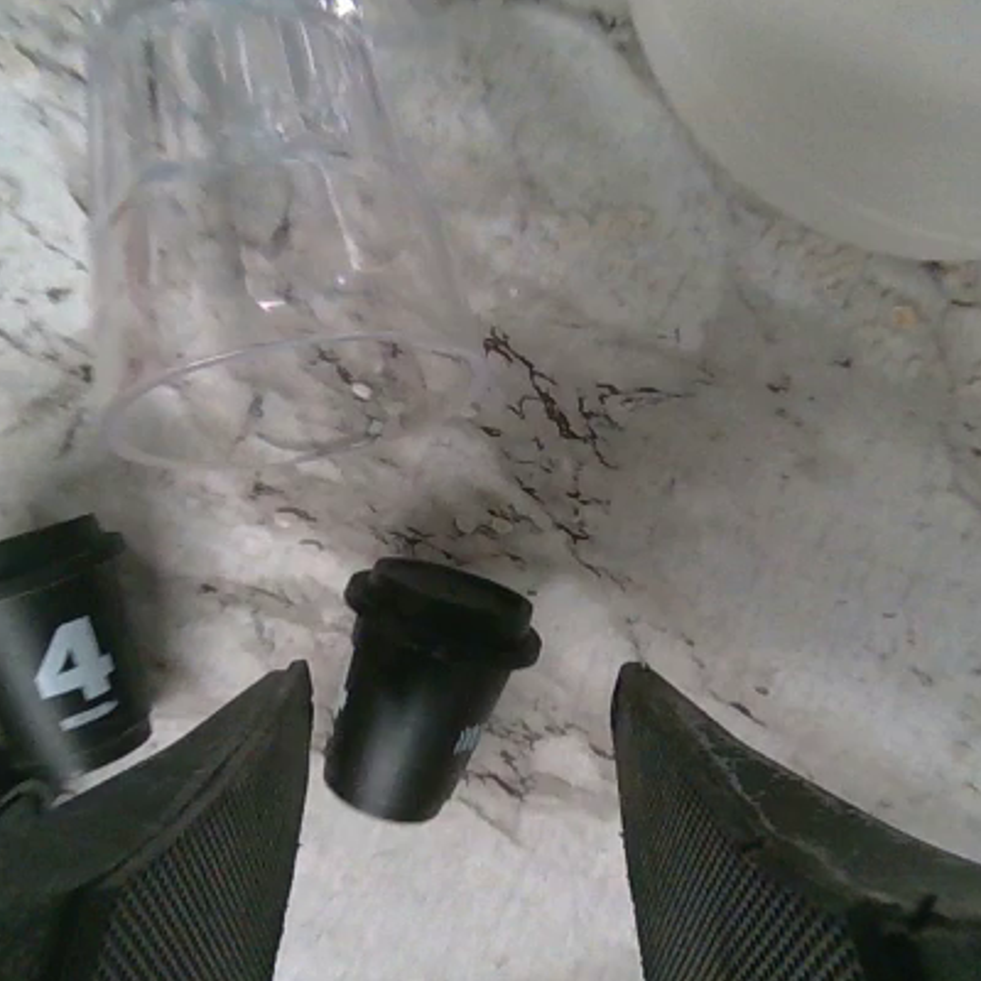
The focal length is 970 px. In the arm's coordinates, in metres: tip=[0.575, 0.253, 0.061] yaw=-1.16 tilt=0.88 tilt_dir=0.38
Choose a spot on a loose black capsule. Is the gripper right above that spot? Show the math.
Loose black capsule: pixel (423, 687)
Where the gripper would land: (440, 685)
Error right in the image ≈ -0.004 m
Error up in the image ≈ -0.001 m
Image right, in the arm's axes = (cos(yaw), sin(yaw)) = (cos(-1.16), sin(-1.16)) = (0.399, -0.917)
Image up, in the arm's axes = (-sin(yaw), cos(yaw)) = (0.917, 0.399)
Move = error right × image right + error up × image up = -0.004 × (0.399, -0.917) + (-0.001) × (0.917, 0.399) = (-0.003, 0.003) m
Target = tip + move = (0.575, 0.253) + (-0.003, 0.003) = (0.572, 0.256) m
Distance to move = √((-0.003)² + 0.003²) = 0.004 m
Lined up (within 0.02 m)? 0.004 < 0.02, so yes
